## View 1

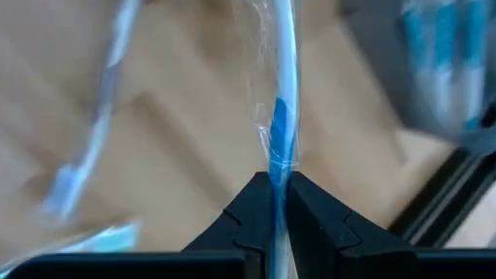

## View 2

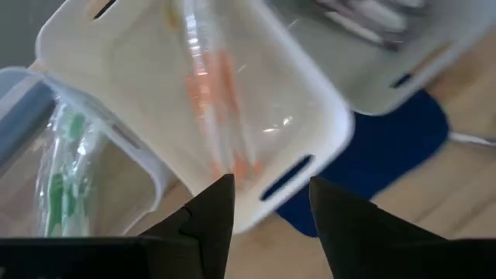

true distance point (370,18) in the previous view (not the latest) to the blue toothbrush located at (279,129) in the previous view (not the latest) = 25.3cm
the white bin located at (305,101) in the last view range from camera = 24.7cm
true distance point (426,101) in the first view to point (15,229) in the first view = 33.6cm
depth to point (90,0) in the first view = 19.9cm
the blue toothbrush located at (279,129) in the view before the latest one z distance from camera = 9.5cm
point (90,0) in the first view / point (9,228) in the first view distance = 15.3cm
